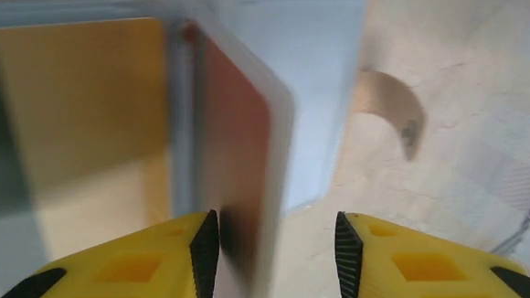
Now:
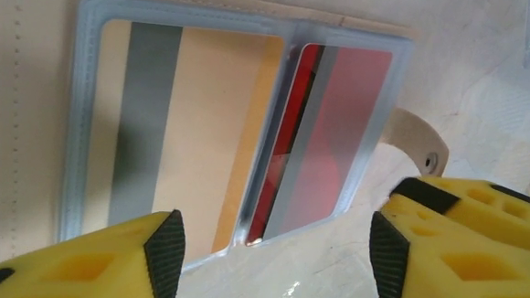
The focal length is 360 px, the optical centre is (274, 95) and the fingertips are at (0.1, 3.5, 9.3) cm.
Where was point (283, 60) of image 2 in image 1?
[169, 45]
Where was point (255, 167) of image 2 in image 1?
[174, 171]
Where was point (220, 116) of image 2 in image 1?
[96, 125]
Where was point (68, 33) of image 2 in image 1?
out of view
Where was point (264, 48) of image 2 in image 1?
[131, 36]
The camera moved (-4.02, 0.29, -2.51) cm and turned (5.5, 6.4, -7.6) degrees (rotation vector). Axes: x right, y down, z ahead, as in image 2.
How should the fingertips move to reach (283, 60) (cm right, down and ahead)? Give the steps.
Match in image 1: (169, 45)
Lens distortion: small
Corrected for the turn = (169, 45) rotated by (-5.5, -6.4, 7.6) degrees = (131, 62)
Parallax in x = 131 - 283 = -152 px
Pixels from centre = 131 - 274 = -143 px
Depth = (focal length · move right - pixels from centre · move ahead) / parallax = (360 · (-4.02) - (-143) · (-2.51)) / (-152) = (-1447.2 - 358.93) / (-152) = -1806.13 / (-152) = 11.9 cm
Right of the camera = (x - centre x) · depth / focal length = (283 - 274) · 11.9 / 360 = 0.3 cm
Down from the camera = (y - centre y) · depth / focal length = (60 - 95) · 11.9 / 360 = -1.2 cm
Offset = (right, down, depth) - fingertips = (0.3, -1.2, 11.9) - (0.1, 3.5, 9.3) = (0.2, -4.7, 2.6) cm
Between the fingers? no
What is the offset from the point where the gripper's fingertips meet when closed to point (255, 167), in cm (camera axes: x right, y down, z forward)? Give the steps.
Match in image 1: (174, 171)
Lens distortion: small
Corrected for the turn = (174, 171) rotated by (-5.5, -6.4, 7.6) degrees = (114, 194)
Parallax in x = 114 - 255 = -141 px
Pixels from centre = 114 - 274 = -160 px
Depth = (focal length · move right - pixels from centre · move ahead) / parallax = (360 · (-4.02) - (-160) · (-2.51)) / (-141) = (-1447.2 - 401.6) / (-141) = -1848.8 / (-141) = 13.1 cm
Right of the camera = (x - centre x) · depth / focal length = (255 - 274) · 13.1 / 360 = -0.7 cm
Down from the camera = (y - centre y) · depth / focal length = (167 - 95) · 13.1 / 360 = 2.6 cm
Offset = (right, down, depth) - fingertips = (-0.7, 2.6, 13.1) - (0.1, 3.5, 9.3) = (-0.8, -0.9, 3.8) cm
Between the fingers? no
